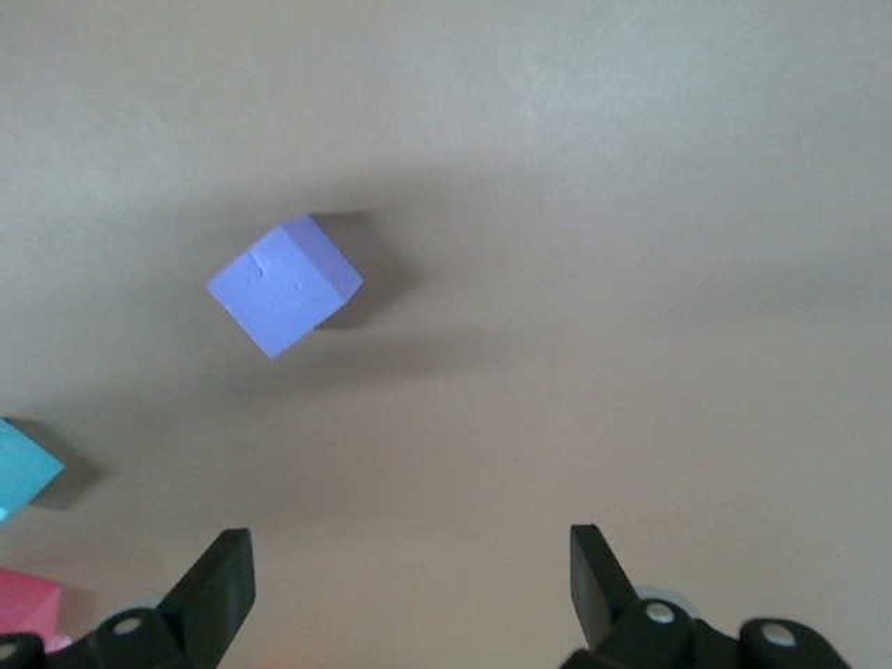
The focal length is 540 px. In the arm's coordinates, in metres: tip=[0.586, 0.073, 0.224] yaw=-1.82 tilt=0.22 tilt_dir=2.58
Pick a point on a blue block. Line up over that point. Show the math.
Blue block: at (21, 467)
Spot straight below the gripper: (453, 316)
Error right in the image ≈ -0.329 m
Error up in the image ≈ -0.113 m
Image right, in the arm's axes = (cos(yaw), sin(yaw)) = (cos(-1.82), sin(-1.82)) = (-0.247, -0.969)
Image up, in the arm's axes = (-sin(yaw), cos(yaw)) = (0.969, -0.247)
Move = error right × image right + error up × image up = -0.329 × (-0.247, -0.969) + (-0.113) × (0.969, -0.247) = (-0.028, 0.347) m
Target = tip + move = (0.586, 0.073) + (-0.028, 0.347) = (0.558, 0.420) m
Length of the move = √((-0.028)² + 0.347²) = 0.348 m
Lined up before moving (within 0.02 m)? 0.348 ≥ 0.02, so no
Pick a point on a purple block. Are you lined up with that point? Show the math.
Purple block: at (287, 286)
Spot straight below the gripper: (453, 316)
Error right in the image ≈ -0.093 m
Error up in the image ≈ 0.037 m
Image right, in the arm's axes = (cos(yaw), sin(yaw)) = (cos(-1.82), sin(-1.82)) = (-0.247, -0.969)
Image up, in the arm's axes = (-sin(yaw), cos(yaw)) = (0.969, -0.247)
Move = error right × image right + error up × image up = -0.093 × (-0.247, -0.969) + 0.037 × (0.969, -0.247) = (0.059, 0.081) m
Target = tip + move = (0.586, 0.073) + (0.059, 0.081) = (0.645, 0.154) m
Length of the move = √(0.059² + 0.081²) = 0.100 m
Lined up (within 0.02 m)? 0.100 ≥ 0.02, so no
